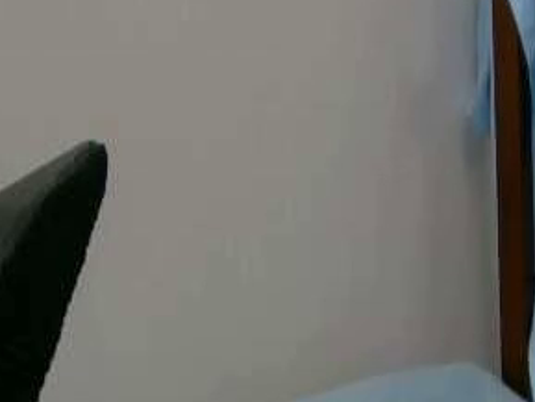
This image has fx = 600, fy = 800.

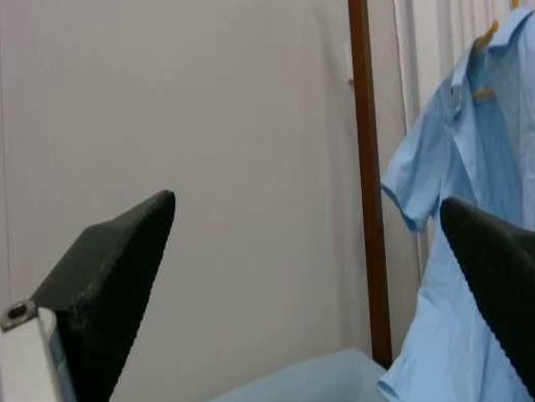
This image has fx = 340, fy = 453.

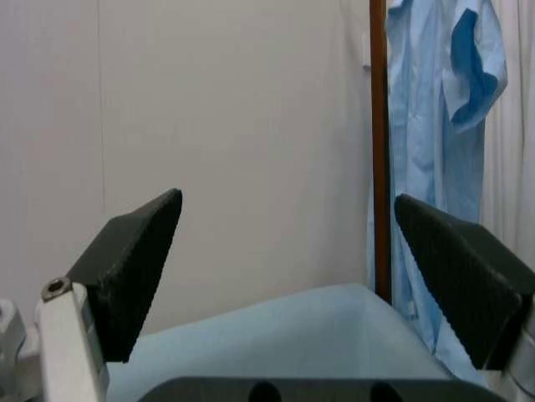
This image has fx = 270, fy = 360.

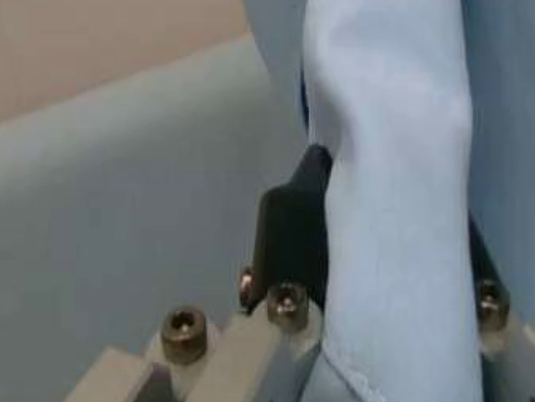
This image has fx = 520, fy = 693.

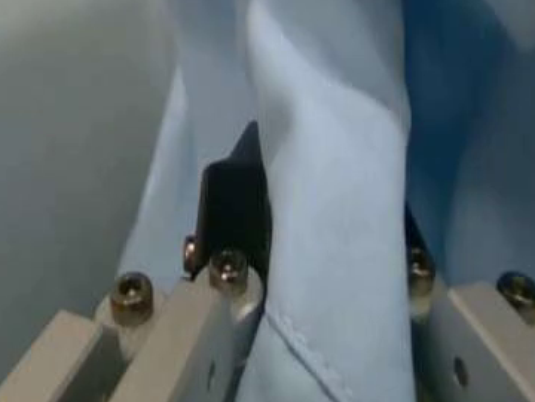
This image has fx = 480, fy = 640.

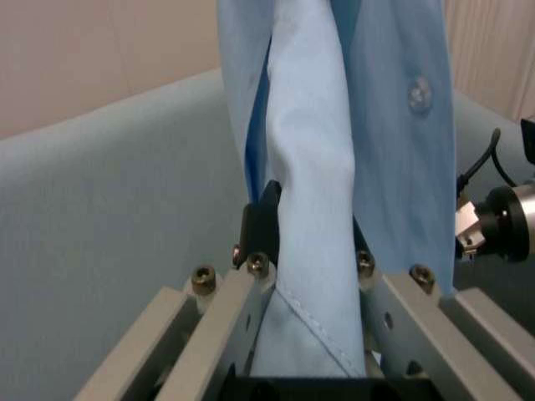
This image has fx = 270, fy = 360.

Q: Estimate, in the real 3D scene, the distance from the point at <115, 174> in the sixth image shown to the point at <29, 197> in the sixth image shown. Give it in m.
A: 0.134
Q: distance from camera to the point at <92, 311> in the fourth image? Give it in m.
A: 0.600
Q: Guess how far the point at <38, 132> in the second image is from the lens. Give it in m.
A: 0.521
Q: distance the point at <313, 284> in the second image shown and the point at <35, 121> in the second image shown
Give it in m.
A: 0.606
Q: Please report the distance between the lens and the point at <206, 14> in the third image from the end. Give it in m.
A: 0.711
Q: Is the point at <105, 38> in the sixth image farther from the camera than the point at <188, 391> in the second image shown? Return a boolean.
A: false
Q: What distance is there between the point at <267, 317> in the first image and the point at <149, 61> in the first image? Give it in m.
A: 0.254
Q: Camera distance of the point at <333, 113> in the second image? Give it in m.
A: 0.932
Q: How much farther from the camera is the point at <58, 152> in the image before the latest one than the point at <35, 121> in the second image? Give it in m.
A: 0.121
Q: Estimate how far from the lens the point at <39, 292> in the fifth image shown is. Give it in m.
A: 0.669
